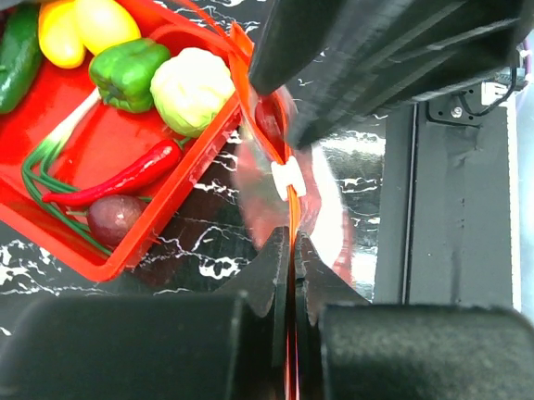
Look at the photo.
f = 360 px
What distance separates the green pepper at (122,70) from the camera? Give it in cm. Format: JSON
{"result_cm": 40.4}

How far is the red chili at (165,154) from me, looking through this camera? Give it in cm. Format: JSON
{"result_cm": 42.2}

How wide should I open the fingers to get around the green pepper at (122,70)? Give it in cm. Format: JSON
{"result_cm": 6.6}

